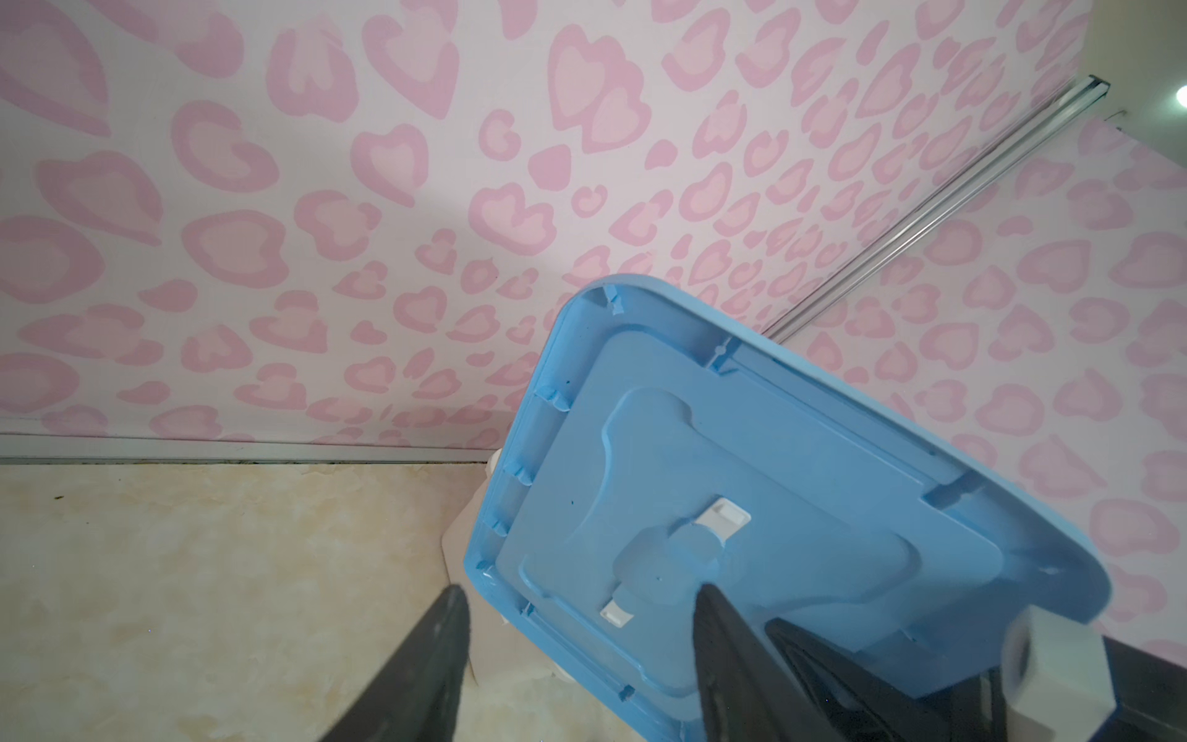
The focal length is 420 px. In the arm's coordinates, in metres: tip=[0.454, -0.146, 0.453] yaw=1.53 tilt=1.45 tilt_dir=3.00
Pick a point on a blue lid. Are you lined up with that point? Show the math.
Blue lid: pixel (802, 481)
Where the gripper would land, going straight down: below the picture
Error right in the picture: about 0.117 m
Error up in the picture: about 0.080 m
Picture right, in the arm's axes = (cos(yaw), sin(yaw)) = (cos(1.53), sin(1.53)) = (0.041, 0.999)
Picture up, in the arm's axes = (-sin(yaw), cos(yaw)) = (-0.999, 0.041)
Move = error right * picture right + error up * picture up = 0.117 * (0.041, 0.999) + 0.080 * (-0.999, 0.041) = (-0.075, 0.120) m
Goal = tip + move = (0.454, -0.146) + (-0.075, 0.120) = (0.379, -0.026) m
Length of the move = sqrt((-0.075)^2 + 0.120^2) = 0.142 m
Lined up (within 0.02 m)? 0.142 >= 0.02, so no
